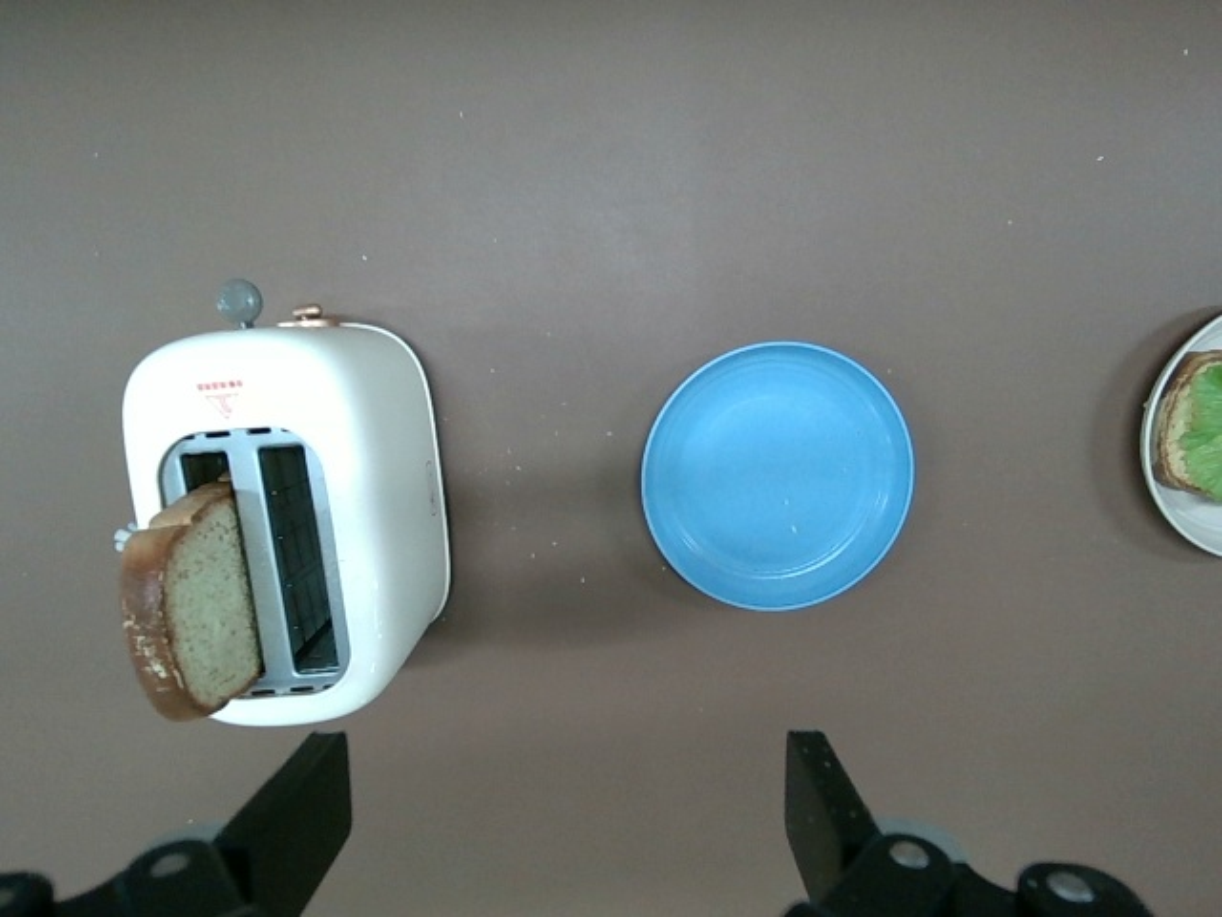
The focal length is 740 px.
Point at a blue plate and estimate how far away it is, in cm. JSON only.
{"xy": [778, 453], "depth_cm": 55.0}
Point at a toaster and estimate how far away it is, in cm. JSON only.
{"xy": [308, 409], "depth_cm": 38.6}
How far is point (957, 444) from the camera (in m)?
0.557
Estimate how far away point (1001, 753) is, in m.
0.602
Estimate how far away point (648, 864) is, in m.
0.615
